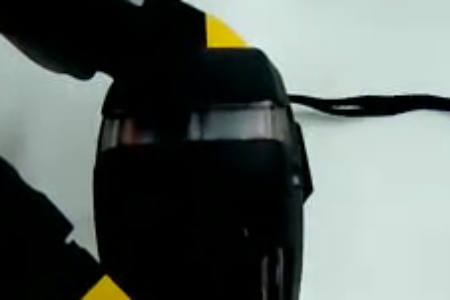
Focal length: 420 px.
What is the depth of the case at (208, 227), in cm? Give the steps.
Real size ≈ 4.3 cm
Opposite edges: (95, 214), (303, 238)
Size in the image = sqrt((303 - 95)^2 + (238 - 214)^2) = 209 px
Distance = focal length * real size / size in the image = 420 * 4.3 / 209 = 8.6 cm
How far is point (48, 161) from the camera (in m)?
0.191
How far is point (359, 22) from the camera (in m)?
0.248
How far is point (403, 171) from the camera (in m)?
0.175
